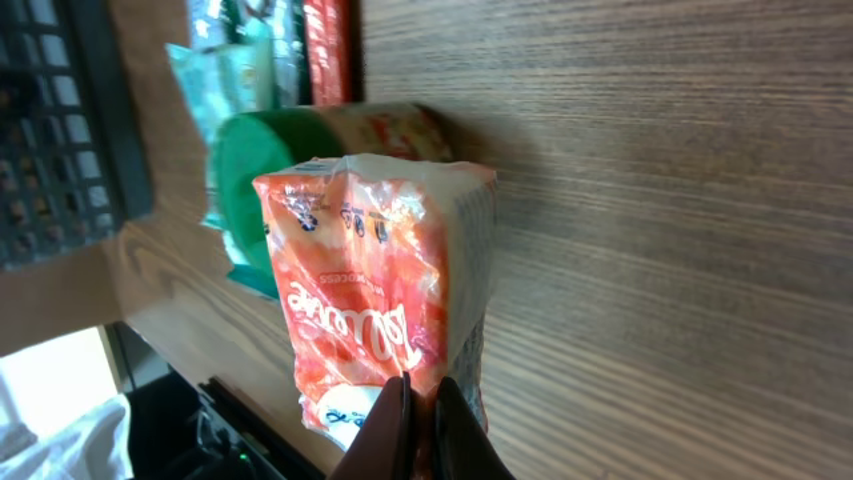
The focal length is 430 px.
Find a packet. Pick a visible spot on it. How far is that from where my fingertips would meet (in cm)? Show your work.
Where the fingertips would meet: at (421, 398), depth ≈ 9.5 cm
Packet: at (380, 220), depth ≈ 8.6 cm
Ahead = object depth - fingertip depth = 8.6 - 9.5 = -0.9 cm
Right of the fingertips ≈ -0.8 cm
Down from the fingertips ≈ -3.9 cm
Total distance = √(ahead² + right² + down²) = √((-0.9)² + (-0.8)² + (-3.9)²) = 4.1 cm
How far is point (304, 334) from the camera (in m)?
0.11
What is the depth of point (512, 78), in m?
0.17
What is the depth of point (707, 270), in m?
0.14
